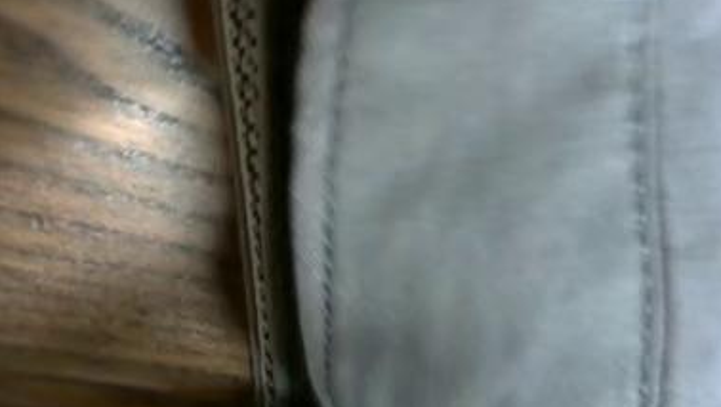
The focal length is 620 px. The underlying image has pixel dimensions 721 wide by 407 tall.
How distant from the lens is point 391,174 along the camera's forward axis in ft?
0.302

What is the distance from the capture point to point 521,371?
0.381 ft

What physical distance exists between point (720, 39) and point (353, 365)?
3.41 inches

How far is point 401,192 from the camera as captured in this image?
0.094 metres

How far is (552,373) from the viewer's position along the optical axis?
12.1 centimetres

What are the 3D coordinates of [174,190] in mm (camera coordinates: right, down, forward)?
(-25, -2, 80)

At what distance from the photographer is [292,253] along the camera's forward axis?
0.290 ft

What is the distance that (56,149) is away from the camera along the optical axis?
71 mm

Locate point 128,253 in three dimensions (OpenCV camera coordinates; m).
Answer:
(-0.031, 0.007, 0.079)

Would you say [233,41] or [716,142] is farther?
[716,142]

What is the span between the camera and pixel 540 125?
103 millimetres

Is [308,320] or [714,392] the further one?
[714,392]

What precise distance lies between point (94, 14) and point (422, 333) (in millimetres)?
68

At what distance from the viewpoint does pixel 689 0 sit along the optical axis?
11.2cm

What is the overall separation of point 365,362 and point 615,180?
0.055 m

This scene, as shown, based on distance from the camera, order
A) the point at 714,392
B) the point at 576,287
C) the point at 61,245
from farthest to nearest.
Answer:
the point at 714,392
the point at 576,287
the point at 61,245

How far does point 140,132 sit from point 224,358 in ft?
0.119

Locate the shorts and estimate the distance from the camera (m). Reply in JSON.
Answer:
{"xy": [559, 211], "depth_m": 0.111}
